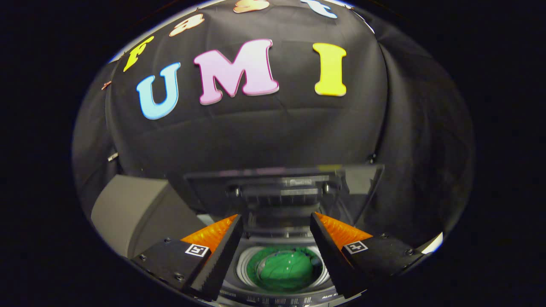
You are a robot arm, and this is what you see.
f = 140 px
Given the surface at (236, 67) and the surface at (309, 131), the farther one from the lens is the surface at (309, 131).
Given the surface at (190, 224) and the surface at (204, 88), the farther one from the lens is the surface at (204, 88).
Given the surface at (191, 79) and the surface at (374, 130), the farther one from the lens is the surface at (374, 130).
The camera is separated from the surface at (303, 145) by 0.675 m.
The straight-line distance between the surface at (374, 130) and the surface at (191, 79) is 1.000 m.
